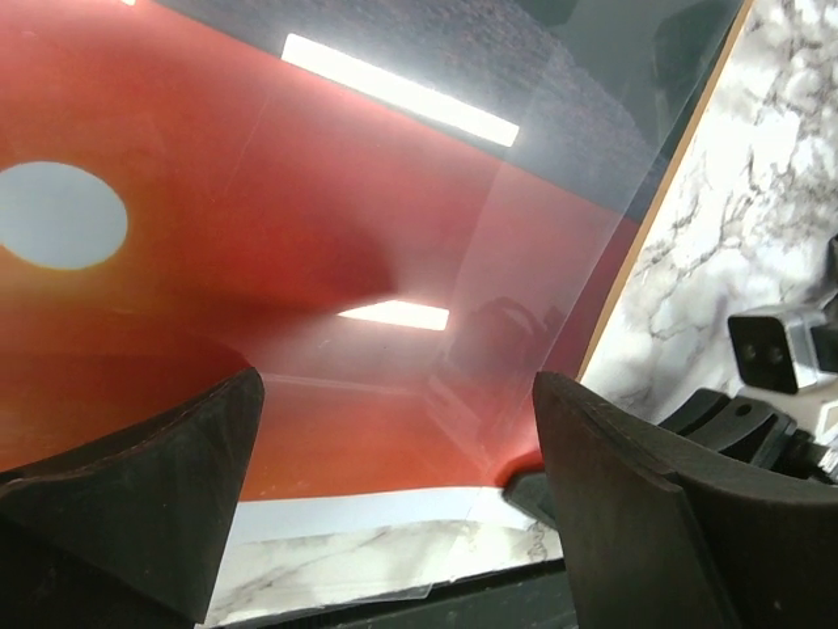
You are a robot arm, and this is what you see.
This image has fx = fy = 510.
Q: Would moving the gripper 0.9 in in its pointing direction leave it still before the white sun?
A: no
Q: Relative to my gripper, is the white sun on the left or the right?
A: Hmm, left.
